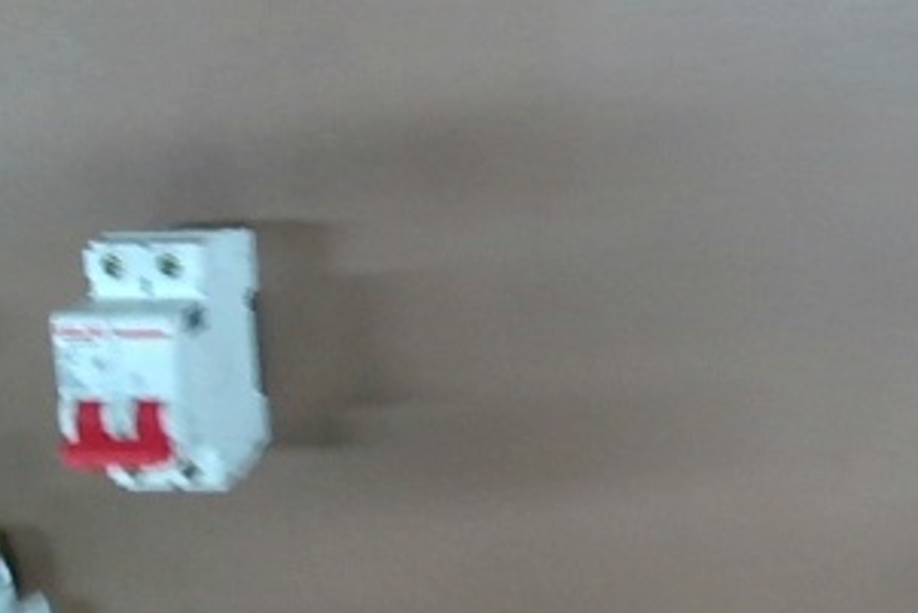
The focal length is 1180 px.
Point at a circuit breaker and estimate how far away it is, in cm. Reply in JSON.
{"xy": [160, 394], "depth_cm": 34.0}
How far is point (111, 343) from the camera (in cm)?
33.8
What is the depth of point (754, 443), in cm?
39.7
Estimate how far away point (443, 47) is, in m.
0.38
